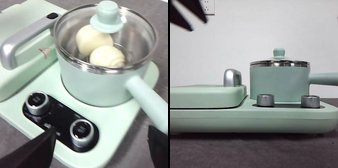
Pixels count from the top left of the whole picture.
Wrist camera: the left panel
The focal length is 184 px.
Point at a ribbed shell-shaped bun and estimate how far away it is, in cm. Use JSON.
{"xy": [108, 57], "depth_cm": 28.5}
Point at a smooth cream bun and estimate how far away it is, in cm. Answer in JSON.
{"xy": [89, 38], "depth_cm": 30.8}
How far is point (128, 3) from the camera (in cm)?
63.2
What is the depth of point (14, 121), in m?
0.277
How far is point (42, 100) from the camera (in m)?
0.279
